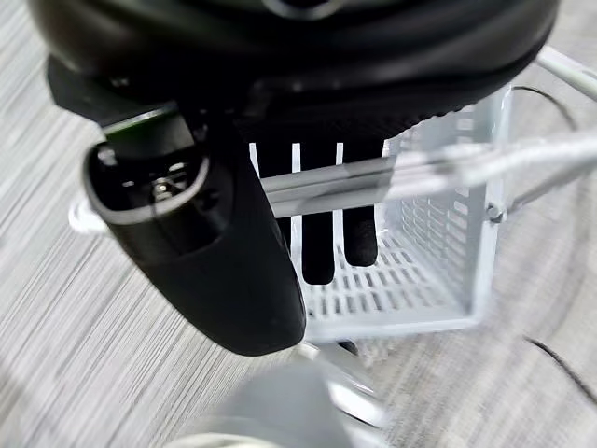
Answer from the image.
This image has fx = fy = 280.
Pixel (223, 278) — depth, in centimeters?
~7.0 centimeters
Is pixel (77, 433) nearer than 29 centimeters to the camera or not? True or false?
false
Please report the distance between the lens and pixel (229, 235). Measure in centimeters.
~6.2 centimeters
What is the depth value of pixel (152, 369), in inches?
~24.8 inches
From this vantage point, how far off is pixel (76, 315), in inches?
~26.5 inches
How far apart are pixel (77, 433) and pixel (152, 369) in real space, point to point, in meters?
~0.218 meters
